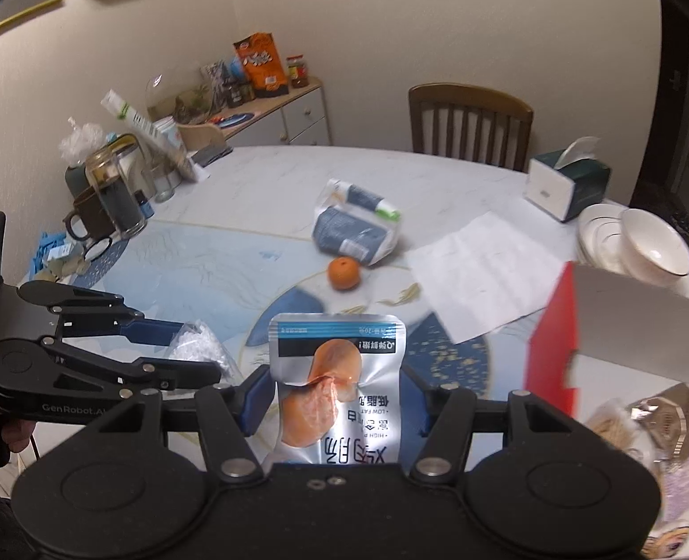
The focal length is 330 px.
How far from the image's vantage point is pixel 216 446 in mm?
59

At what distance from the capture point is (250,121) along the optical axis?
867 millimetres

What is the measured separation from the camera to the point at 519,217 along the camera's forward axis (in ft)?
1.439

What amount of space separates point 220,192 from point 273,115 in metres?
0.500

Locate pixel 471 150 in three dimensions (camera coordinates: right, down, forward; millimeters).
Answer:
(478, -492, 1115)

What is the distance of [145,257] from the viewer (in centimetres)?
48.4

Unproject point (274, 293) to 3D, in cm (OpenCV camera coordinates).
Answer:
(-8.2, 1.6, 38.5)

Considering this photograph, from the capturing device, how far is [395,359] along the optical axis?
0.477 ft

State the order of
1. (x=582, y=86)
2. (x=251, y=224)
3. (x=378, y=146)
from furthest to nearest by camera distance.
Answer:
(x=378, y=146), (x=582, y=86), (x=251, y=224)

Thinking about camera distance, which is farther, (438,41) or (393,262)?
(438,41)

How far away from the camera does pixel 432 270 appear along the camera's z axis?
0.378m

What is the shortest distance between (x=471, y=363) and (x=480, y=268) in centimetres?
13.0

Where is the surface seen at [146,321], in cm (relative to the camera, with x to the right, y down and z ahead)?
(-13.2, 2.6, 19.2)

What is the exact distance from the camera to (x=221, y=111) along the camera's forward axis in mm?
1041

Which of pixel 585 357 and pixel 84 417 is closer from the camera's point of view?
pixel 84 417

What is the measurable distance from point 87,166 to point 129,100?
1.685ft

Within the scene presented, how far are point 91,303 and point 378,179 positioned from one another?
47.7 cm

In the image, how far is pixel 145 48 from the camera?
73.1 cm

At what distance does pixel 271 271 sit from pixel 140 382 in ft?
0.928

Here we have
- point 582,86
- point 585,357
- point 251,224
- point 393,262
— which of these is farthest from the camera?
point 582,86

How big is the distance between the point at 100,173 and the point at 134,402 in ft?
1.908

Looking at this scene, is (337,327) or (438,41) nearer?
(337,327)

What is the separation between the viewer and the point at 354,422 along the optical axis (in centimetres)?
12.4
